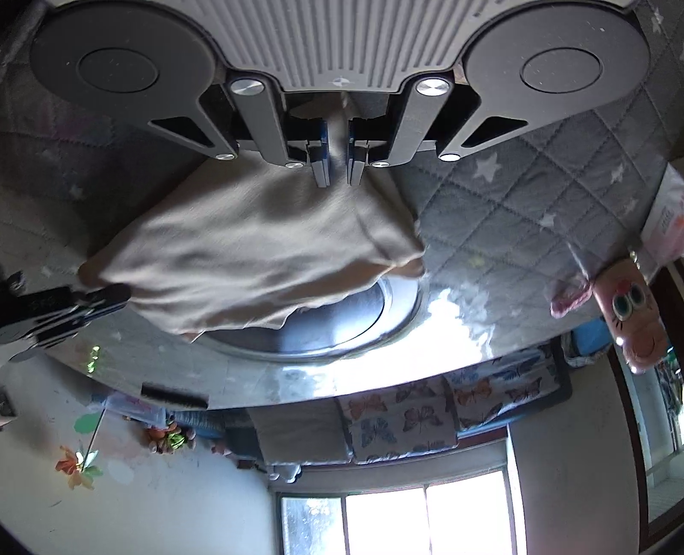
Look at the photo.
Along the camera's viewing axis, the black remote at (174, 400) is 24 inches out.
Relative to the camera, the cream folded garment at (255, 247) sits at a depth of 8 inches.
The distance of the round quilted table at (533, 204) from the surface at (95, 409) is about 75 inches.
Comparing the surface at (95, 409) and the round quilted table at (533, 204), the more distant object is the surface at (95, 409).
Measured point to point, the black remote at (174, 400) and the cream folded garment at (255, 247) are 24 inches apart.
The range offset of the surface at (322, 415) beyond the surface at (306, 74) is 66 inches.
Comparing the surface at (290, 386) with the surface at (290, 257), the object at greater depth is the surface at (290, 386).
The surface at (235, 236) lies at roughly 8 inches from the camera.
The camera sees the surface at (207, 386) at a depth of 21 inches.
